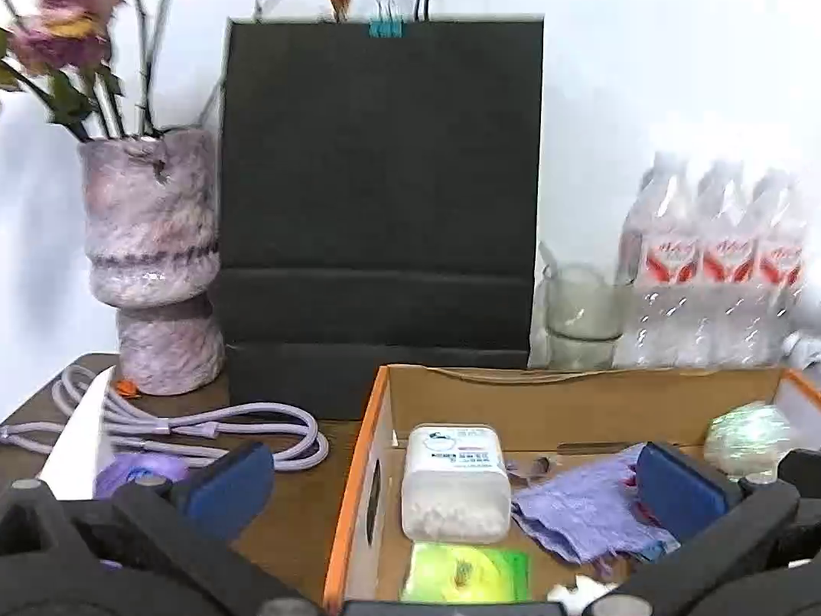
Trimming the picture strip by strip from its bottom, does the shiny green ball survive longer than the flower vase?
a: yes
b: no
b: no
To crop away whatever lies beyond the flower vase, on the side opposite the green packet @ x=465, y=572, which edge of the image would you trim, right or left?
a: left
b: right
a: left
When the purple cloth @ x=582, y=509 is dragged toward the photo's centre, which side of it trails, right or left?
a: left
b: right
b: right
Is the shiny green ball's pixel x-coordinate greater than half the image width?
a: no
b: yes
b: yes
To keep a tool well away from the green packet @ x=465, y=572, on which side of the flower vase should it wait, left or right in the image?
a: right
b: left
b: left
